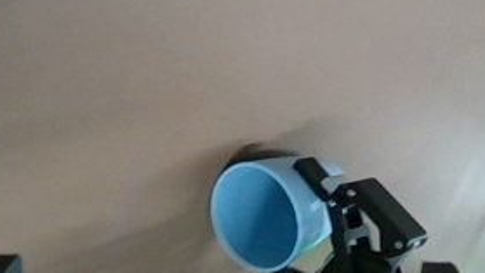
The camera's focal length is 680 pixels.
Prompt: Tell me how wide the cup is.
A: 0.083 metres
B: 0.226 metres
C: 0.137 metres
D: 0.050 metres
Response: A

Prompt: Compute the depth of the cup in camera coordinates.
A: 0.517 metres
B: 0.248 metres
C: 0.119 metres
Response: A

